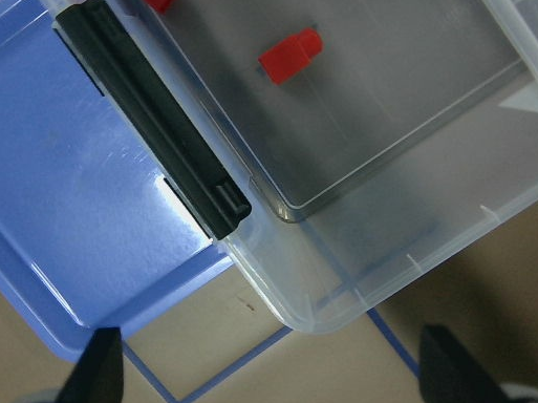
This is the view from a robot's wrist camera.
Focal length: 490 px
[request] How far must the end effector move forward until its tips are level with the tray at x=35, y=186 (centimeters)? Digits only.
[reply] 34.0
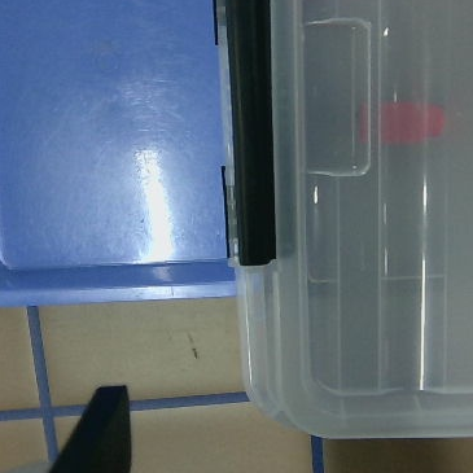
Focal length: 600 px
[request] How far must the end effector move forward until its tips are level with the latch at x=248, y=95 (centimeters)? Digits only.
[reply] 17.3
